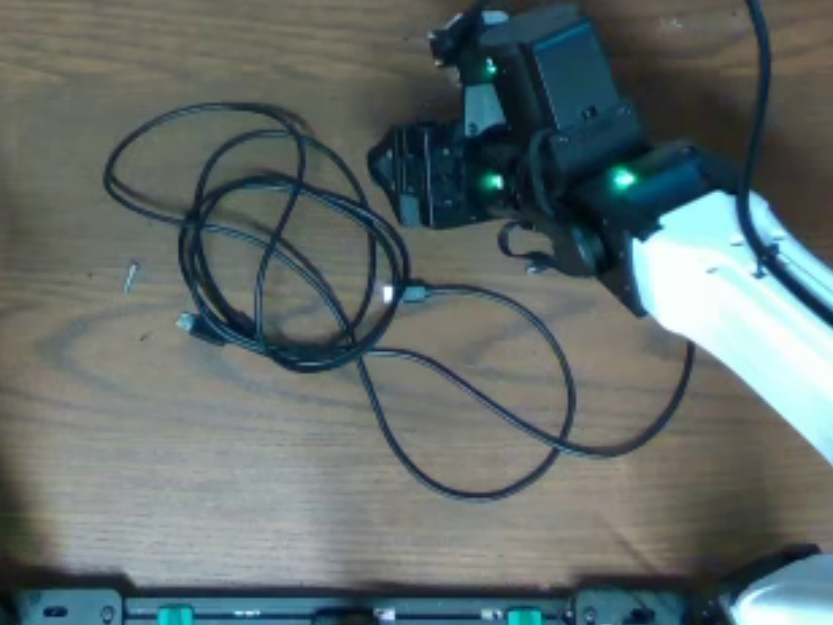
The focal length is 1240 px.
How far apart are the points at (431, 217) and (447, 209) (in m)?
0.013
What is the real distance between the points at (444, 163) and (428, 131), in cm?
2.4
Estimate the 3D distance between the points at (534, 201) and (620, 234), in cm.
11.3
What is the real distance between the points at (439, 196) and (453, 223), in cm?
2.0
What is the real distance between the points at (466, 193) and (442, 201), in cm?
1.6
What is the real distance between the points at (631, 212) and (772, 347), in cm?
10.1
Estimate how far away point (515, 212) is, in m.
0.726
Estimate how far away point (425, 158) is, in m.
0.754
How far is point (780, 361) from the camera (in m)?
0.513
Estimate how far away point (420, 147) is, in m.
0.758
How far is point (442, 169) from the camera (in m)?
0.760
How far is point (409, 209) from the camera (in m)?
0.785
